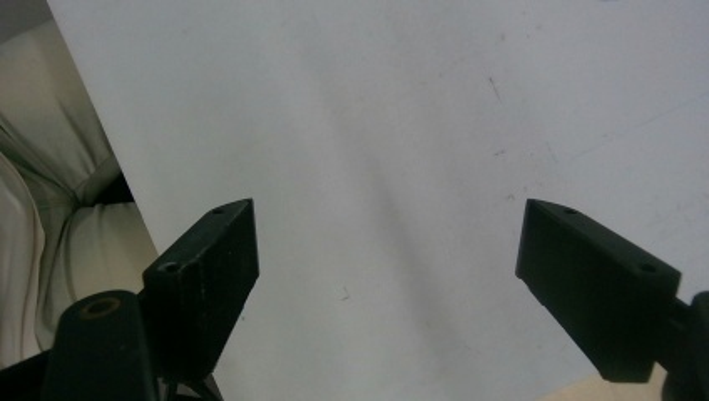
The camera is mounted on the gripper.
- How far away from the viewer does the spot at [285, 147] sit (millimetres)?
- 228 millimeters.
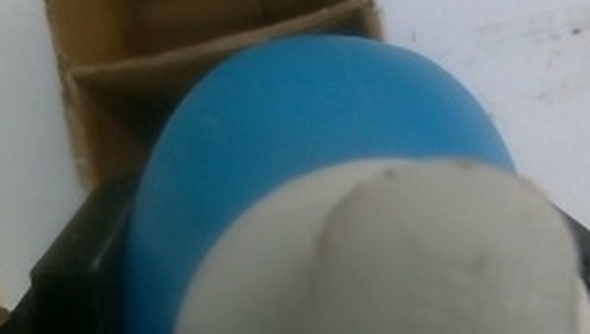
- How far away from the viewer does the spot at [71, 97] sit (millimetres)?
- 172 millimeters.
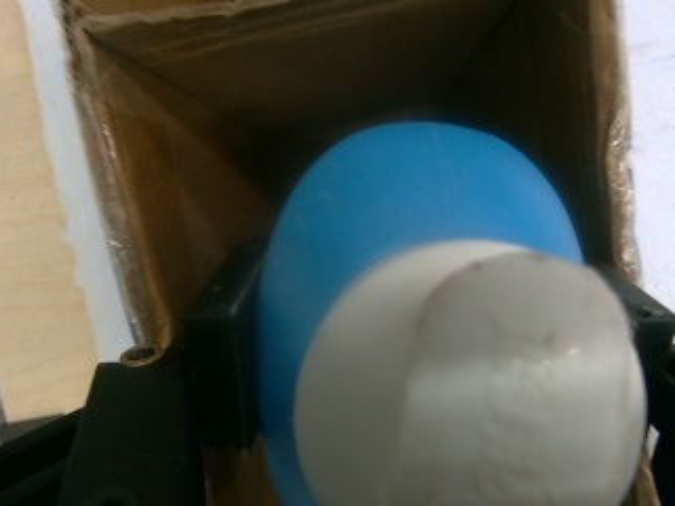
- How far away from the viewer does the spot at [41, 308] sit (millimetres)?
- 292 millimeters.
